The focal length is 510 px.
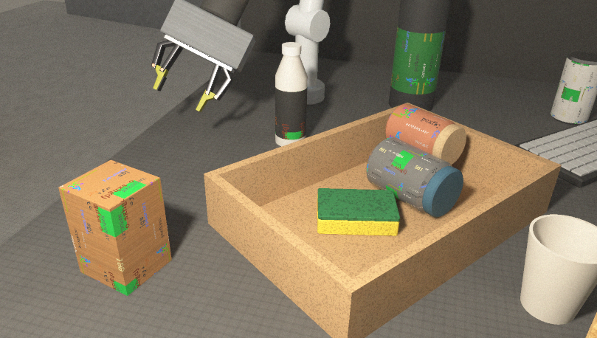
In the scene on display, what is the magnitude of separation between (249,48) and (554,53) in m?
0.724

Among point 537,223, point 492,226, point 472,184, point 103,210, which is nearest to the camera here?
point 103,210

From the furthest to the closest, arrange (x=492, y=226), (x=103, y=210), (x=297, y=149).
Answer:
(x=297, y=149), (x=492, y=226), (x=103, y=210)

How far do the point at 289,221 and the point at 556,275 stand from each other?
0.315 metres

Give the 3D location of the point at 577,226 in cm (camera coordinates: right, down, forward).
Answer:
(29.0, 6.0, 52.4)

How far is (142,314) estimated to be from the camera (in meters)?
0.520

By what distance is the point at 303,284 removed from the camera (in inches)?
20.07

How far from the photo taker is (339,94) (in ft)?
3.474

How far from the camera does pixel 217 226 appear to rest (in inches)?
25.08

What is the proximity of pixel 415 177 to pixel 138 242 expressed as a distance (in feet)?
1.133

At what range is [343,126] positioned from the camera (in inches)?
29.34

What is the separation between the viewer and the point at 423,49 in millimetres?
914

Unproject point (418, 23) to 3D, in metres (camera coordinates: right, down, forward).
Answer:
(0.212, -0.258, 0.894)

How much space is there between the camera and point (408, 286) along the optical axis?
1.686 feet

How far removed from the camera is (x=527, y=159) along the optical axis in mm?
678

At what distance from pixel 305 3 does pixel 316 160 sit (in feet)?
1.159

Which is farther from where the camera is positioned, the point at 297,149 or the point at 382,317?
the point at 297,149

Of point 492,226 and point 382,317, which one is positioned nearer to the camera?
point 382,317

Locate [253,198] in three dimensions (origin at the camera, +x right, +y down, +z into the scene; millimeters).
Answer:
(-60, 40, 674)

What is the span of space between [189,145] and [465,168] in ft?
1.460

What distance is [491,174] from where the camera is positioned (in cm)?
73.0

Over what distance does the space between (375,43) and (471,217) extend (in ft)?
2.453

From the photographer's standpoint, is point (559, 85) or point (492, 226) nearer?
point (492, 226)
